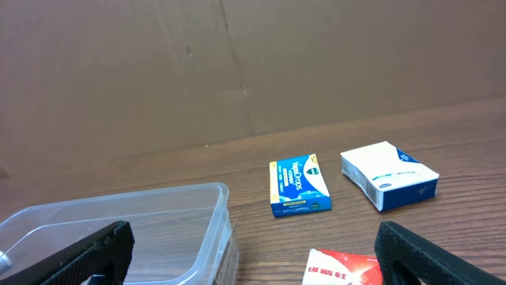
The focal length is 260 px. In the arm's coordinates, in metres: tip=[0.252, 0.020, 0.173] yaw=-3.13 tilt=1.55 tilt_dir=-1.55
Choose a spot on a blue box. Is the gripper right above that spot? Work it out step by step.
Blue box: pixel (299, 191)
Spot straight below the gripper: below the picture
Offset right in the picture ≈ 0.032 m
Offset up in the picture ≈ 0.228 m
Picture right, in the arm's axes = (cos(yaw), sin(yaw)) = (cos(-3.13), sin(-3.13)) = (-1.000, -0.012)
Picture up, in the arm's axes = (-sin(yaw), cos(yaw)) = (0.012, -1.000)
Move = offset right · picture right + offset up · picture up = 0.032 · (-1.000, -0.012) + 0.228 · (0.012, -1.000) = (-0.029, -0.228) m
New position = tip + move = (0.252, 0.020) + (-0.029, -0.228) = (0.223, -0.208) m
Length of the move = √((-0.029)² + (-0.228)²) = 0.230 m
Lined up (within 0.02 m)? 0.230 ≥ 0.02, so no
